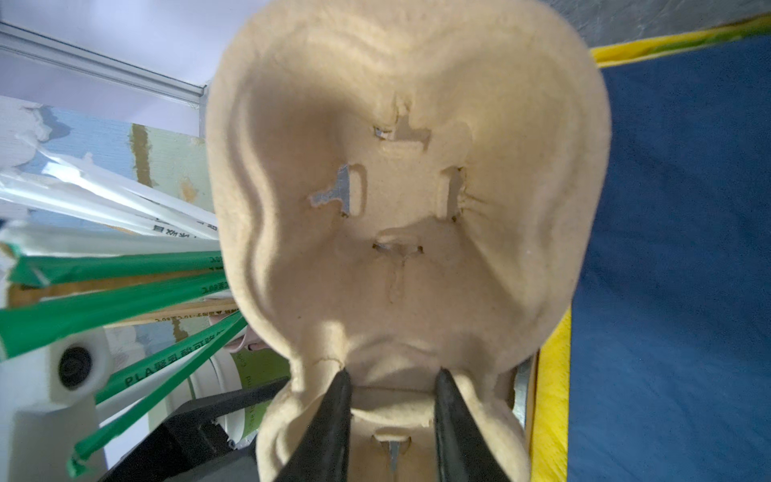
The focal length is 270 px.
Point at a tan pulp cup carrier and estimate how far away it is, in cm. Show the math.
Location: (451, 96)
Edges: (221, 241), (587, 241)
Apparent span = 587 - 221 = 366 px
Real span ~ 10.0 cm
Depth = focal length * real span / apparent span = 270 * 10.0 / 366 = 7.4 cm
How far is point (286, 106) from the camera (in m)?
0.07
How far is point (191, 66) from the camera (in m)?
0.52
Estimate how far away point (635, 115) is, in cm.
9.1
